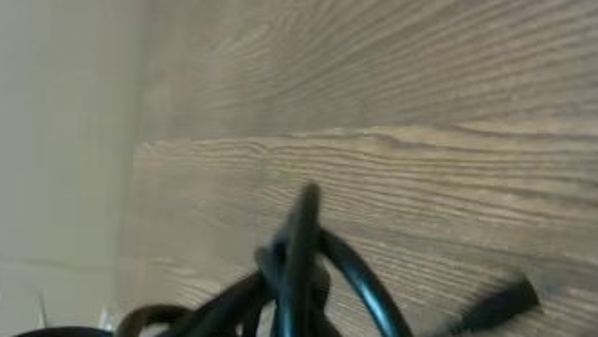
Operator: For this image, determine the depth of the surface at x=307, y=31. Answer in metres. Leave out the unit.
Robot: 0.552
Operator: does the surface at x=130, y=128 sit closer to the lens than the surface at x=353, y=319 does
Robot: no
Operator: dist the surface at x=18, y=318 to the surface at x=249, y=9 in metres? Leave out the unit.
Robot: 0.638
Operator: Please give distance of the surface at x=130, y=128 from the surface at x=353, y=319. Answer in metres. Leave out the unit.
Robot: 0.738
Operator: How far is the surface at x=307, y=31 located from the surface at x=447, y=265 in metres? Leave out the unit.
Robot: 0.285
